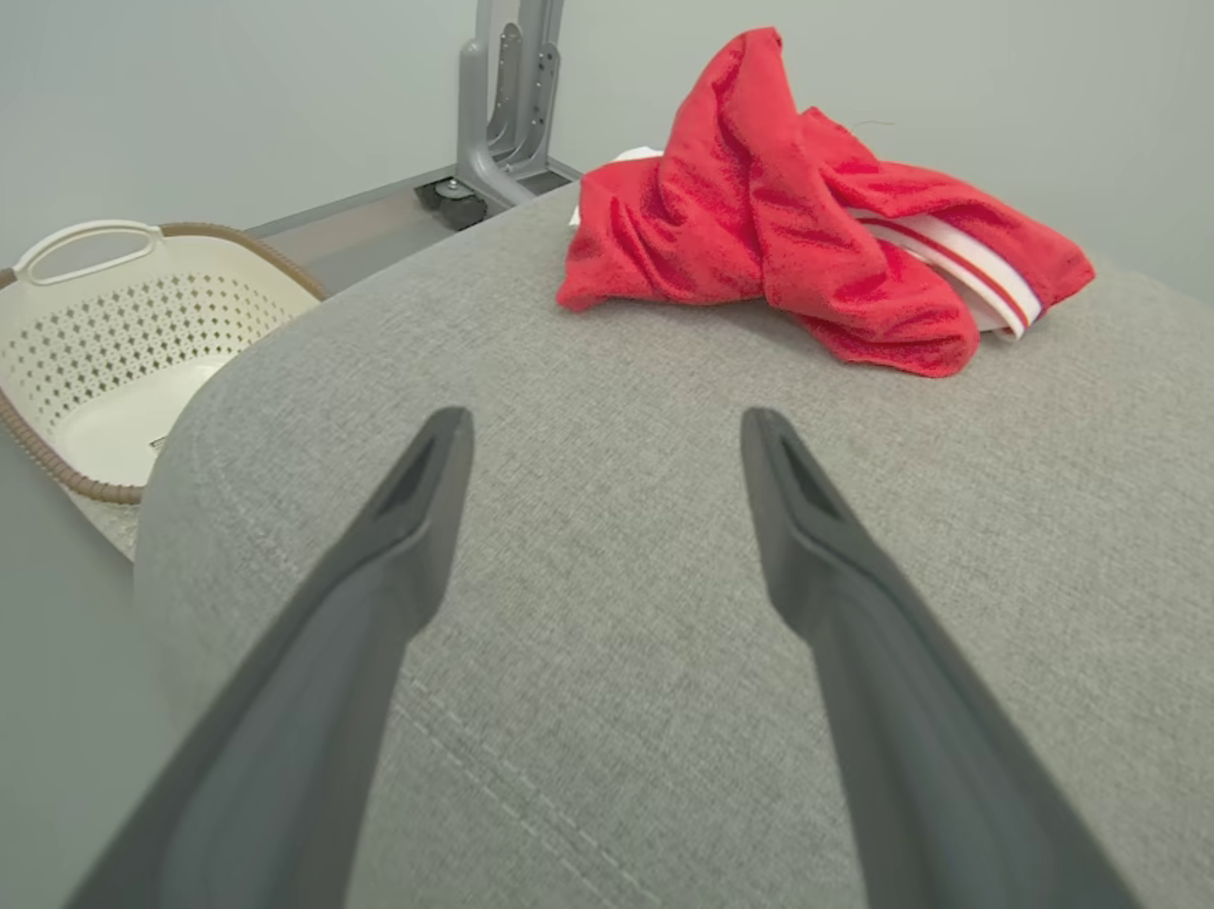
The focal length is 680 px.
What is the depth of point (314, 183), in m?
0.784
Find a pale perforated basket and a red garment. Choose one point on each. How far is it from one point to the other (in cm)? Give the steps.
Pale perforated basket: at (94, 343), depth: about 60.4 cm
Red garment: at (767, 216), depth: about 26.5 cm
Offset across the image: about 52.0 cm
Depth offset = 60.4 - 26.5 = 33.9 cm
Total distance = sqrt(offset across the image^2 + depth offset^2) = sqrt(52.0^2 + 33.9^2) = 62.1 cm
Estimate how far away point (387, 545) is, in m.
0.078
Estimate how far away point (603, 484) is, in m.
0.221
